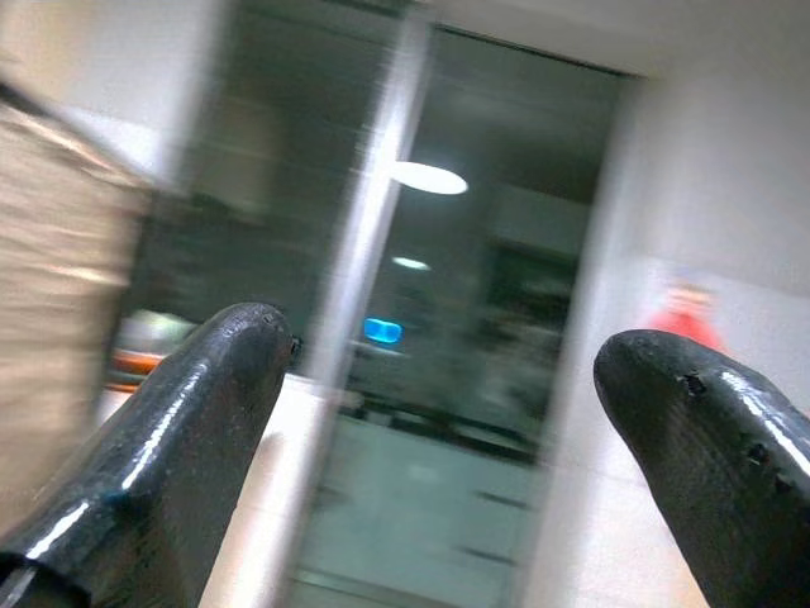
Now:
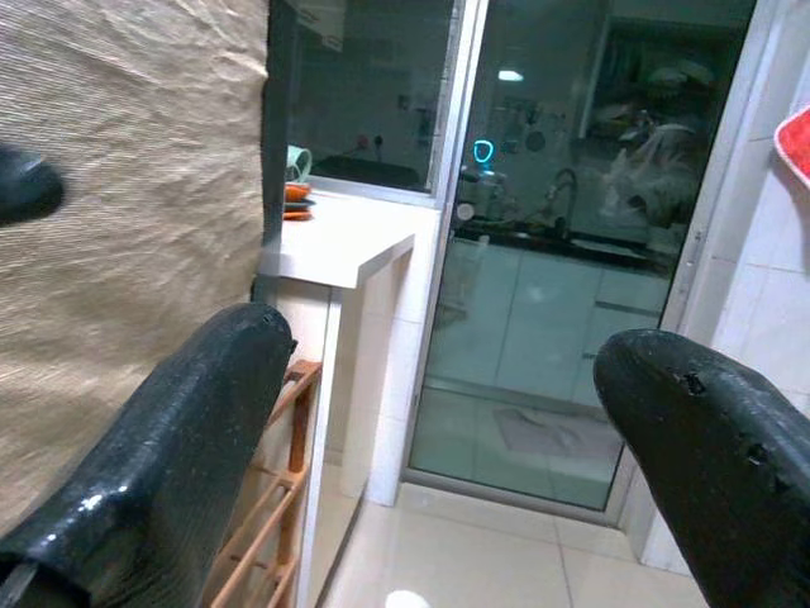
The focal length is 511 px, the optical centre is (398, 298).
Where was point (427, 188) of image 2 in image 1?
[312, 360]
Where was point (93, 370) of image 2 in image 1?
out of view
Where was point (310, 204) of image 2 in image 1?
hidden
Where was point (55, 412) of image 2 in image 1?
out of view
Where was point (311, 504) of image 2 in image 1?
out of view
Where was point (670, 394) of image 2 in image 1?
on the gripper
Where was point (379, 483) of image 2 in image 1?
out of view
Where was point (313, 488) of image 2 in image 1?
out of view
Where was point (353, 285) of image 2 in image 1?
hidden
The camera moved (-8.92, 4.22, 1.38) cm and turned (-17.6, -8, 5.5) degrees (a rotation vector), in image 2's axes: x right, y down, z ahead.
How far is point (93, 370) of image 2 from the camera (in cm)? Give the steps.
In image 1: out of view, so can't triangulate
Depth ≈ 30.2 cm
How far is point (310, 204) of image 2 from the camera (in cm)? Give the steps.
In image 1: hidden, so can't triangulate
Depth ≈ 106.6 cm
